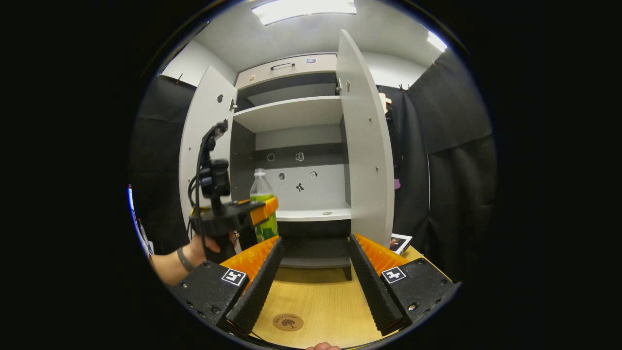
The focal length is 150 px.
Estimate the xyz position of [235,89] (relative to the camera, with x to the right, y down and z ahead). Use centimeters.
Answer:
(-37.0, -54.0, 47.1)

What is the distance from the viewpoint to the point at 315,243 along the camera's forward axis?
0.66 metres

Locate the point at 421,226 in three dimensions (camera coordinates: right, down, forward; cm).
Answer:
(93.6, 38.3, 92.7)

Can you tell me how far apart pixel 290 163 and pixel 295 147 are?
0.10 m

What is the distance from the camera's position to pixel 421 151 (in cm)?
86.1

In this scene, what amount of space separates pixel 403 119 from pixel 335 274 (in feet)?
4.13

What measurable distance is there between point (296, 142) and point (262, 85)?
41.5 centimetres

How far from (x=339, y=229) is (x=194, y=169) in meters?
0.73

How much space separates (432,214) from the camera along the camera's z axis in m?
0.85

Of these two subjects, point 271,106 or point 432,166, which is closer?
point 271,106

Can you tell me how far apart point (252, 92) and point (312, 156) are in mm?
527

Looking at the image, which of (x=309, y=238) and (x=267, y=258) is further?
(x=309, y=238)

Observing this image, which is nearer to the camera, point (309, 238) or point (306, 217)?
point (306, 217)

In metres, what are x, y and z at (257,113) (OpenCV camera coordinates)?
(-0.230, -0.358, 0.520)

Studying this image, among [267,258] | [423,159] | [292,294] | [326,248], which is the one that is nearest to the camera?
[267,258]

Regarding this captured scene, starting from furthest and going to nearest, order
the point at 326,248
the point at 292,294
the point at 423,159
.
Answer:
the point at 423,159 > the point at 326,248 > the point at 292,294

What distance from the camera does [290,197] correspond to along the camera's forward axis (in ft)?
2.66

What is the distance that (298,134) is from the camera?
2.504ft

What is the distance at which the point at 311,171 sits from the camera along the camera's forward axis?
30.64 inches

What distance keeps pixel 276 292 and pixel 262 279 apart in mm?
510

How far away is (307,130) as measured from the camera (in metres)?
0.75

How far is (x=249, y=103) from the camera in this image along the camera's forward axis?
637 millimetres
